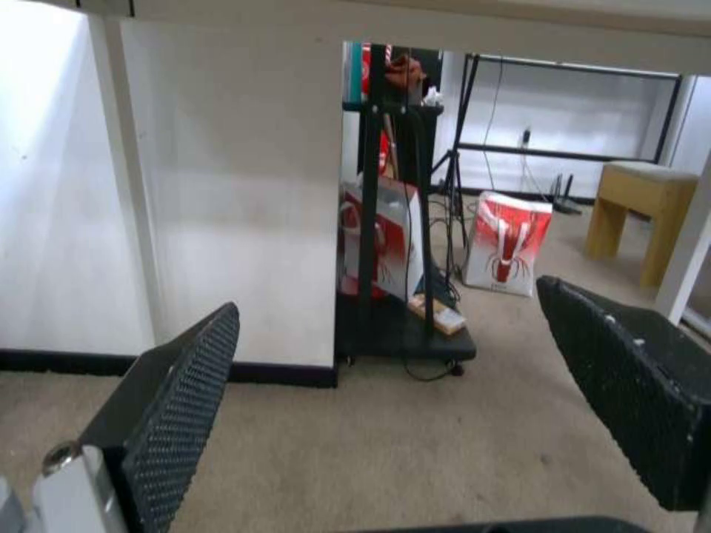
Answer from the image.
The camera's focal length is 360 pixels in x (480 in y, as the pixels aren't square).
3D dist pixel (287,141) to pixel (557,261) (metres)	1.70
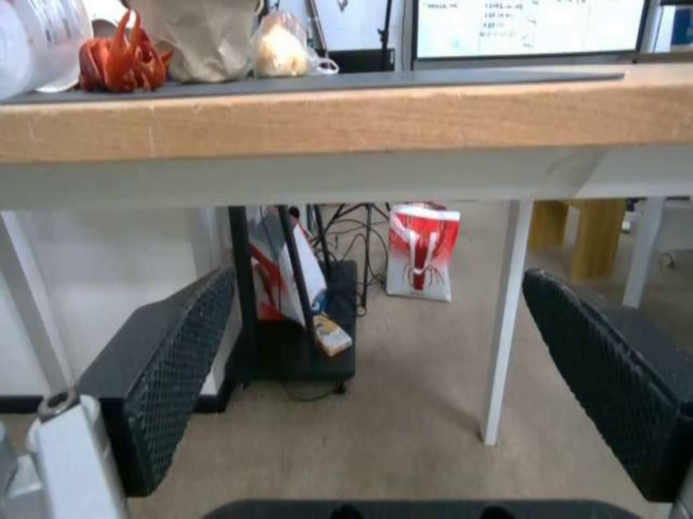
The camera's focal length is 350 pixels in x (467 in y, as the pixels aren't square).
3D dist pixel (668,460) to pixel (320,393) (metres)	1.13
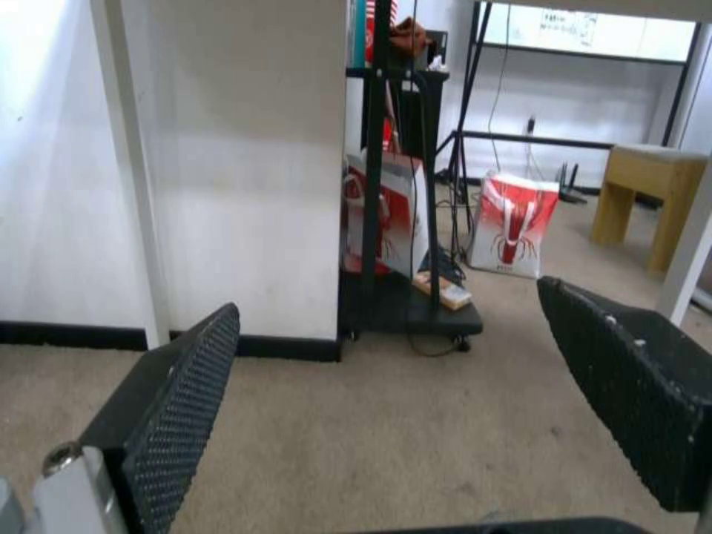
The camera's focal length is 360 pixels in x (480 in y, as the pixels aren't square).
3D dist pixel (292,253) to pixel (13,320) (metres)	0.75
